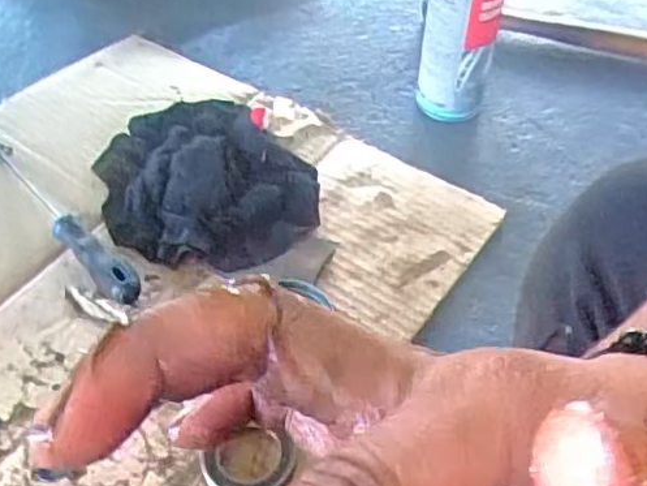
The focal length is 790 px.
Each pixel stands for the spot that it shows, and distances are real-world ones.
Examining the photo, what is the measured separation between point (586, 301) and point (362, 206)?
1.070ft

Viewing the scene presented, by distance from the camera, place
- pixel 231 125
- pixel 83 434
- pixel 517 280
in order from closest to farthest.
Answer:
1. pixel 83 434
2. pixel 517 280
3. pixel 231 125

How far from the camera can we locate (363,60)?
0.832 m

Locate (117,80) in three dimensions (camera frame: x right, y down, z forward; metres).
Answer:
(-0.198, -0.156, 0.764)

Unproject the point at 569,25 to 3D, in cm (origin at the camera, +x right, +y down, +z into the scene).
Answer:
(26.5, -23.4, 84.4)

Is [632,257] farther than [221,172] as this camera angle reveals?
No

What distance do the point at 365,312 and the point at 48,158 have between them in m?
0.315

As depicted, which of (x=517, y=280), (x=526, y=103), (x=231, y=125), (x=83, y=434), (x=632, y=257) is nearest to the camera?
(x=83, y=434)

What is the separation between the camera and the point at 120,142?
68.7cm

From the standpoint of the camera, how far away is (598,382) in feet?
0.508

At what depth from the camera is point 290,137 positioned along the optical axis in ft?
2.359

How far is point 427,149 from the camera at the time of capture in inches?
29.08

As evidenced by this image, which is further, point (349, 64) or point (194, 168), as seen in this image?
point (349, 64)

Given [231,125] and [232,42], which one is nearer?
[231,125]

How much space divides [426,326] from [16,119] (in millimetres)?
419

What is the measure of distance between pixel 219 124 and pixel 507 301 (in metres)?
0.295

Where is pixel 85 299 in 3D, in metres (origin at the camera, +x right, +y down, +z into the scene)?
(-0.184, 0.043, 0.612)

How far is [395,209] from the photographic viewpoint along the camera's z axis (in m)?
0.675

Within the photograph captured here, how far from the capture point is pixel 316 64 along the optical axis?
0.823 metres

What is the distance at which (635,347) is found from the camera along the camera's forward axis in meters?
0.218

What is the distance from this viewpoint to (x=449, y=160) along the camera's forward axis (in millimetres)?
726

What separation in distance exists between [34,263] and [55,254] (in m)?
0.017

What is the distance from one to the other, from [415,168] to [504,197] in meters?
0.083
